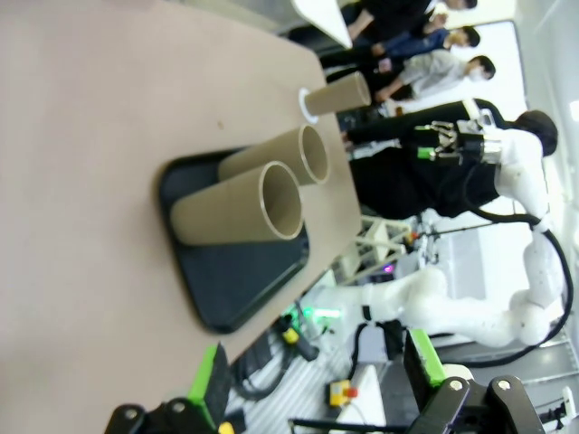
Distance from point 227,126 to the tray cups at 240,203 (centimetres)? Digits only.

25.9

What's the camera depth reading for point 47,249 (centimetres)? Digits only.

26.8

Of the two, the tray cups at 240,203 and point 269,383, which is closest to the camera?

tray cups at 240,203

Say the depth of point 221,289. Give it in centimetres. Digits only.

47.5

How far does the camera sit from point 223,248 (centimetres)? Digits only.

49.6

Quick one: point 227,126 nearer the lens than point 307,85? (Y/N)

Y

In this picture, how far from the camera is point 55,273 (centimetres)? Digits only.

27.2

